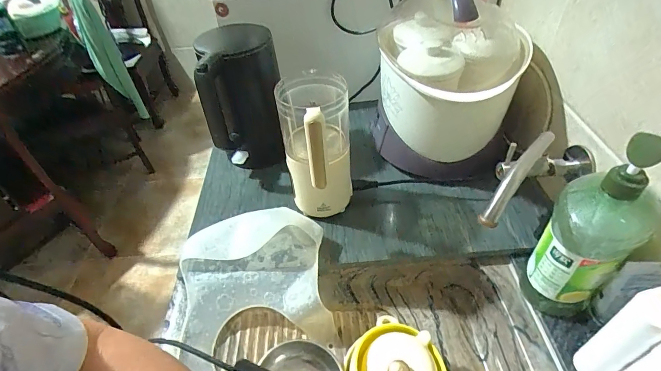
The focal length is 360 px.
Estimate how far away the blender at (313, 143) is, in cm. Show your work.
Edge pixels: (306, 71), (331, 216)
Real size ≈ 23.4 cm
Size in the image = √((331 - 306)² + (216 - 71)²) = 147 px
Depth = focal length · real size / size in the image = 360 · 23.4 / 147 = 57.3 cm
